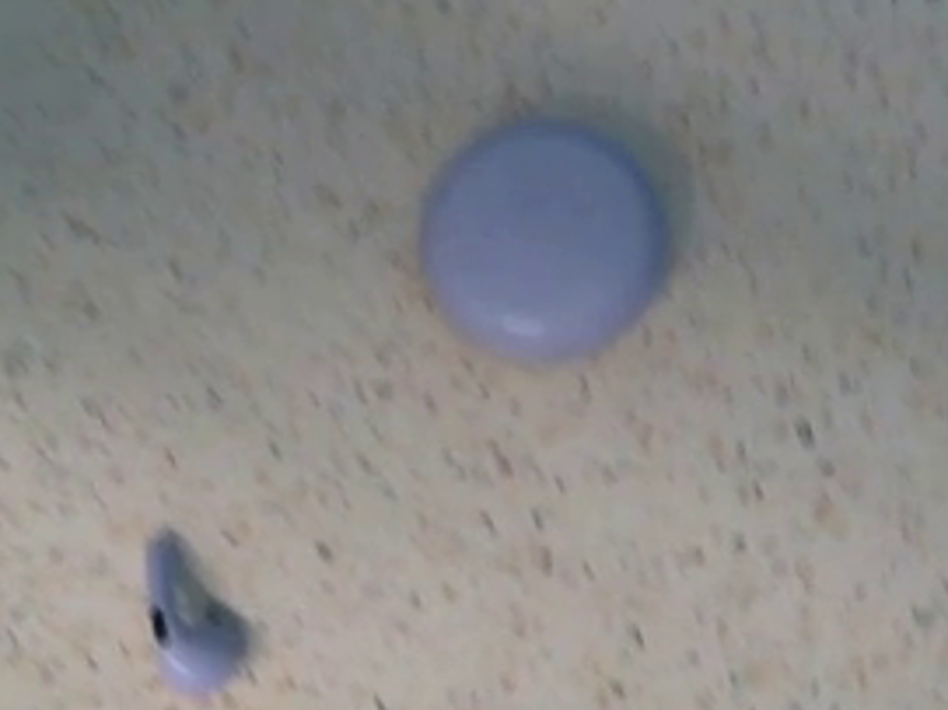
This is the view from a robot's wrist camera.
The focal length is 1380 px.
If the earbud seen at (197, 634) were nudged slightly to the left from the camera's view, would the earbud seen at (197, 634) and the round purple disc end up further apart or closer together?
Answer: Further apart.
If the arm must grab whichever item is horizontally nearer the right edge of the image, which does it take, the earbud seen at (197, 634) or the round purple disc?
Answer: The round purple disc.
